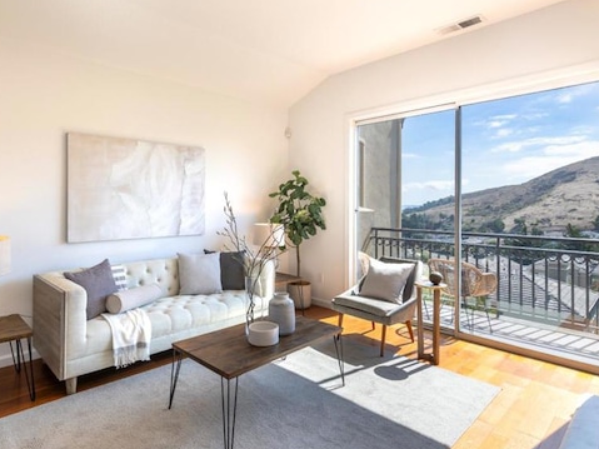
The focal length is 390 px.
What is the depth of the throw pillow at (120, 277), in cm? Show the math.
Opposite edges: (117, 265), (122, 289)
Physical size: about 23.1 cm
Size in pixels = sqrt((122 - 117)^2 + (289 - 265)^2) = 25 px
Depth = focal length * physical size / size in pixels = 390 * 23.1 / 25 = 360.4 cm
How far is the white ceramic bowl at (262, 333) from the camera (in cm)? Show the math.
Opposite edges: (246, 333), (278, 333)
Physical size: about 20.5 cm
Size in pixels = 278 - 246 = 32 px
Depth = focal length * physical size / size in pixels = 390 * 20.5 / 32 = 249.8 cm
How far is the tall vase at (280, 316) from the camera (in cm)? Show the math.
Opposite edges: (280, 292), (282, 336)
Physical size: about 30.4 cm
Size in pixels = sqrt((282 - 280)^2 + (336 - 292)^2) = 44 px
Depth = focal length * physical size / size in pixels = 390 * 30.4 / 44 = 269.5 cm
